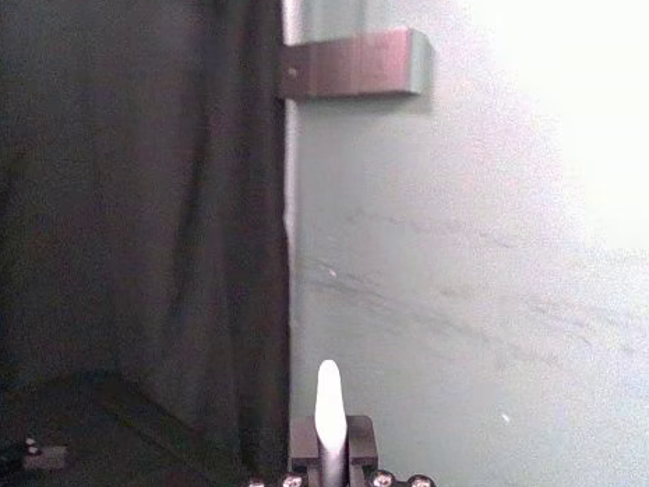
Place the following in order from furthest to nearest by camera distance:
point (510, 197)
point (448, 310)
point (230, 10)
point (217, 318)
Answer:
point (217, 318)
point (230, 10)
point (448, 310)
point (510, 197)

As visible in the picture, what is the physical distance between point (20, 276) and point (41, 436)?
24.6cm

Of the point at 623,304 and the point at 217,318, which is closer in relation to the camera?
the point at 623,304

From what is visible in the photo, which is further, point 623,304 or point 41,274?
point 41,274

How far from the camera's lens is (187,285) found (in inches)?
37.71

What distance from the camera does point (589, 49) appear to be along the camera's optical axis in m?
0.640

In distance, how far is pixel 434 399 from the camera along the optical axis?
2.754 ft

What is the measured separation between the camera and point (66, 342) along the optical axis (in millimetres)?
888

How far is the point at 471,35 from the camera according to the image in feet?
2.399

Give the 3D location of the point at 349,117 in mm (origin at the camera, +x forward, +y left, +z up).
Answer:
(882, -40, 202)

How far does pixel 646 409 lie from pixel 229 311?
64.2cm

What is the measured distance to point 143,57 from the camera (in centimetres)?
84.4

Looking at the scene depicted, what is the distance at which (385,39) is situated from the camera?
2.520ft

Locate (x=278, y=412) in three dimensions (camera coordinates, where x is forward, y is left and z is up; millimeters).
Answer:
(1013, 85, -309)

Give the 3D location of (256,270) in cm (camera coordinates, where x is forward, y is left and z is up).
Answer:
(97.5, 12.2, -4.7)

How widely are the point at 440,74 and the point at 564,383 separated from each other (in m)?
0.437

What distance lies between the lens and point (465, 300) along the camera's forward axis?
0.785 m

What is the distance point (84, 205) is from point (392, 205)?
48.6 centimetres

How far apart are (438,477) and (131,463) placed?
45.3 cm

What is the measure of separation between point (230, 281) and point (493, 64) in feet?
1.817

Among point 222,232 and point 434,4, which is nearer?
point 434,4

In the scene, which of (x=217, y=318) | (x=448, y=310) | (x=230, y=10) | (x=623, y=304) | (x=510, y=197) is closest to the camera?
(x=623, y=304)

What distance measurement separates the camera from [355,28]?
84.5 cm
